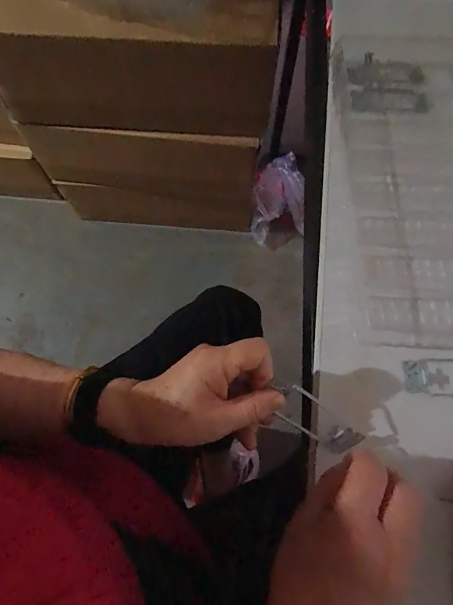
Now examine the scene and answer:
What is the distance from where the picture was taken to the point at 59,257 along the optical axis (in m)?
1.225

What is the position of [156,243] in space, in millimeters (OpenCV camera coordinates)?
(-256, -214, 1261)

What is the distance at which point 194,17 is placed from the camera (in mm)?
657

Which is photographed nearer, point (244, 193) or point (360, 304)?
point (360, 304)

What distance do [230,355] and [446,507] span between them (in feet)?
0.811

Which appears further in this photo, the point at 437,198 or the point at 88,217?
the point at 88,217

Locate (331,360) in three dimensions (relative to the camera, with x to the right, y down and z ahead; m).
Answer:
(0.109, 0.060, 0.359)

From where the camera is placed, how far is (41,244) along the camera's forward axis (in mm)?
1222

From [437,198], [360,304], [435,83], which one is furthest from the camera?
[435,83]

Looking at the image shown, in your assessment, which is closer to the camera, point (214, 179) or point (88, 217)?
point (214, 179)

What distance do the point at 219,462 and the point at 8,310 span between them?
0.958 meters

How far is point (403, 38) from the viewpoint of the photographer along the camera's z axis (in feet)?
1.647

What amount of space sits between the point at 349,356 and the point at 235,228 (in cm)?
89.4

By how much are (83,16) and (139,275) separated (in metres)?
0.771

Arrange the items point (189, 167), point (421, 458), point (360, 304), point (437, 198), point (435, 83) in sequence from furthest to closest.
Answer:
1. point (189, 167)
2. point (435, 83)
3. point (437, 198)
4. point (360, 304)
5. point (421, 458)

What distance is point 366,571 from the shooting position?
21.8 cm

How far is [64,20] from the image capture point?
2.205 ft

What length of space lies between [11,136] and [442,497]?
132.5 centimetres

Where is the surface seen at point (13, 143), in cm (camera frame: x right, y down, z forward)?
(-66.5, -49.5, 108.0)

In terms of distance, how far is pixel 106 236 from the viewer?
1242mm

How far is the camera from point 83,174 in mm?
1033

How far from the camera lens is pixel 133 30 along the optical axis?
0.677m

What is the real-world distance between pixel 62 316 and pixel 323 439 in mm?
1167
